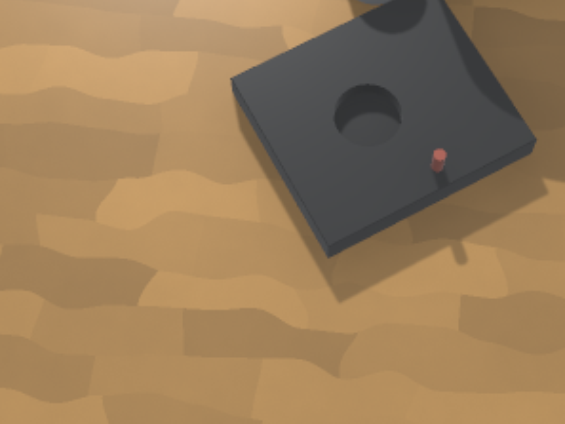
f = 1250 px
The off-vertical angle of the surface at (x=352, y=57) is 90 degrees.
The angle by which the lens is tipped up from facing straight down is 21 degrees.
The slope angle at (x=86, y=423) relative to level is 0 degrees.
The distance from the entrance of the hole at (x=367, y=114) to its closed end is 9 mm.
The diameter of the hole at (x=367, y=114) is 34 mm.
